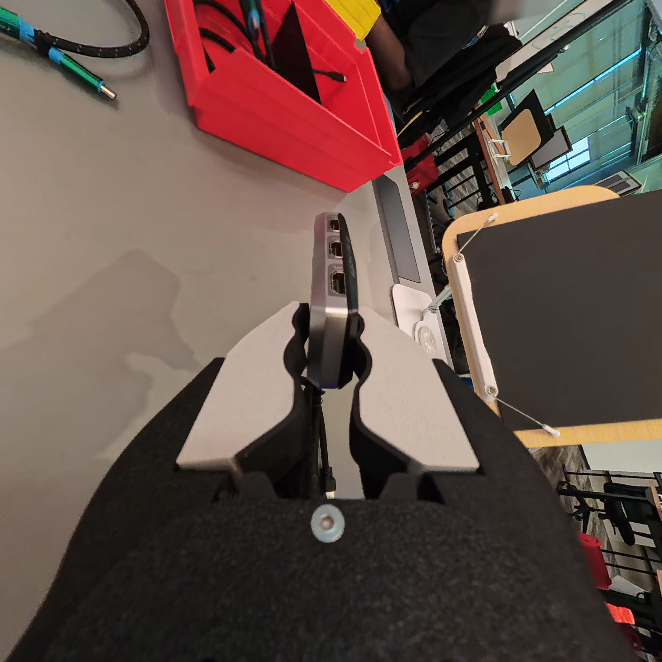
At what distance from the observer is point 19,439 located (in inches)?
6.41

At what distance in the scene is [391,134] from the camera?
1.431 feet

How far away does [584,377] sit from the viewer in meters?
0.349

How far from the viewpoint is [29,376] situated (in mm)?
172

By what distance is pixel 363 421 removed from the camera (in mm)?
72

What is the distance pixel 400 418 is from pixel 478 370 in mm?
353

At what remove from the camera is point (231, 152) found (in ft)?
1.087

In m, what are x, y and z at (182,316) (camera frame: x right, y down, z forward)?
(-0.130, -0.013, 0.245)

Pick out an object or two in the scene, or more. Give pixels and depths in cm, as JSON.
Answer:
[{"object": "grey switch", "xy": [327, 286], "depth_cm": 10.6}, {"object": "table", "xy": [107, 214], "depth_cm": 22.5}]

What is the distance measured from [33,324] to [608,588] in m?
4.803

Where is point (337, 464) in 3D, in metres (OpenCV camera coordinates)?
(0.007, 0.154, 0.322)

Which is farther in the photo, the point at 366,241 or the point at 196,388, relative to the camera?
the point at 366,241

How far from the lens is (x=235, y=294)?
28.7 centimetres

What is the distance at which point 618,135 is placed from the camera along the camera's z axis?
16.161 feet

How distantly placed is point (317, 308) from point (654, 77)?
25.564ft

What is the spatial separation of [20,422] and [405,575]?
231 mm

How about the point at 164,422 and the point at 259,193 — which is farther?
the point at 259,193

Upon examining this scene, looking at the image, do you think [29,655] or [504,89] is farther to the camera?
[504,89]
